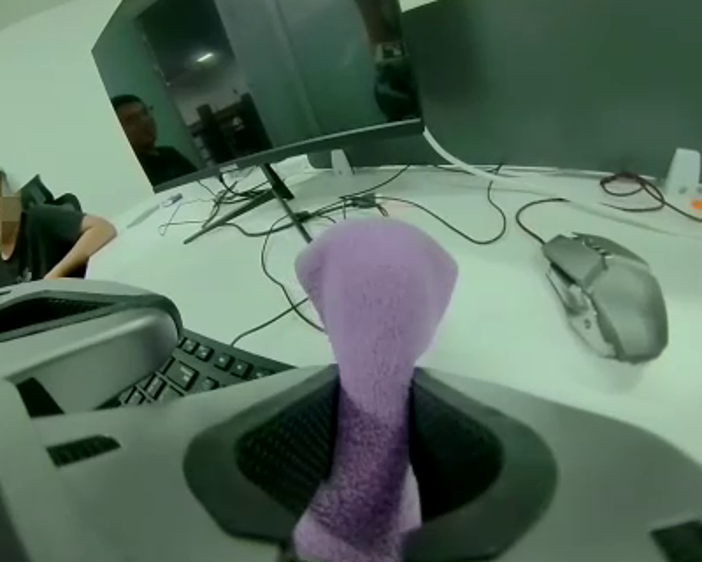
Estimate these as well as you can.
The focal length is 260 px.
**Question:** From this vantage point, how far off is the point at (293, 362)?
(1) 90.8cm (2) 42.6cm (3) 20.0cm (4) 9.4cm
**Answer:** 3

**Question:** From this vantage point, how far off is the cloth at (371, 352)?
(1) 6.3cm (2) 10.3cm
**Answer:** 2

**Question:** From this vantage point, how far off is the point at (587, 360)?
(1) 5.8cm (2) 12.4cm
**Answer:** 2

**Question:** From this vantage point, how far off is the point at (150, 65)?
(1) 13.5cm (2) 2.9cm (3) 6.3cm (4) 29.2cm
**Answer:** 4

